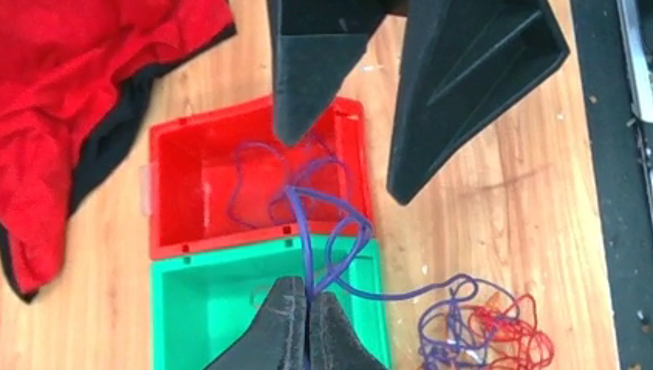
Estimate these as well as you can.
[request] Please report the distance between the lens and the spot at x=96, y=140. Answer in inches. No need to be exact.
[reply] ~26 inches.
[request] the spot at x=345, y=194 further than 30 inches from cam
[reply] Nope.
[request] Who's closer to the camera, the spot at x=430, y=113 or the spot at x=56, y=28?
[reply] The spot at x=430, y=113.
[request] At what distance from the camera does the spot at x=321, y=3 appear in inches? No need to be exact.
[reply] ~11 inches.
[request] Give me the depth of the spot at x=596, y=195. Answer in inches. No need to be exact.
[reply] ~21 inches.
